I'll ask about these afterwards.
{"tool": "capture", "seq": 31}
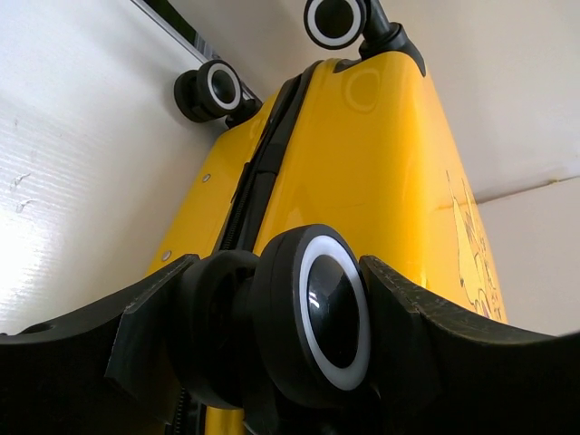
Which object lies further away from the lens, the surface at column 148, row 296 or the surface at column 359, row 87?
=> The surface at column 359, row 87.
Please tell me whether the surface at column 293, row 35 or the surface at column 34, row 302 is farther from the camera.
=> The surface at column 293, row 35.
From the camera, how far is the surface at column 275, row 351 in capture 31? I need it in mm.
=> 92 millimetres.
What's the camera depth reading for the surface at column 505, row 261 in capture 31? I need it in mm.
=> 748 millimetres.
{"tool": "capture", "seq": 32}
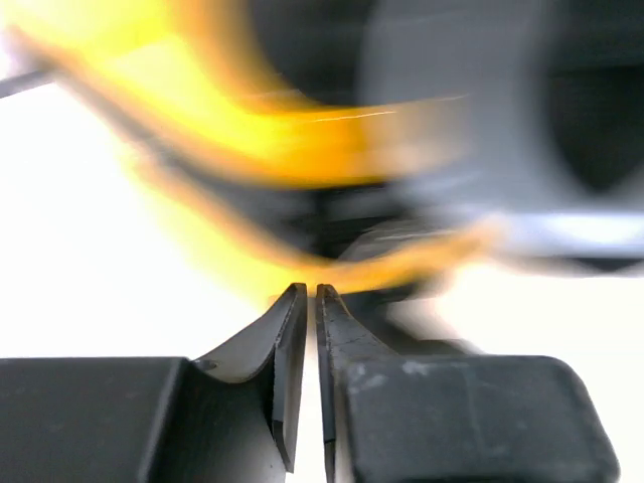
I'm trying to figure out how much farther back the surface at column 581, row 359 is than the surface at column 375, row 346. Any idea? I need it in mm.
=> 143 millimetres.
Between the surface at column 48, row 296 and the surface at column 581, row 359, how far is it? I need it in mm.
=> 368 millimetres.
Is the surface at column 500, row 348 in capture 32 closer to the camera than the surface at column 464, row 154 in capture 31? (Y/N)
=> Y.
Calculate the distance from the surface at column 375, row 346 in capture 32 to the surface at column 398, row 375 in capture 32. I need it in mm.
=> 54 millimetres.
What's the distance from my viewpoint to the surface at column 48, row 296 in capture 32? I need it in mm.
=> 297 millimetres.
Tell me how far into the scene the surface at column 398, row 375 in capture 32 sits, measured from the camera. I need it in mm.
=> 33 millimetres.
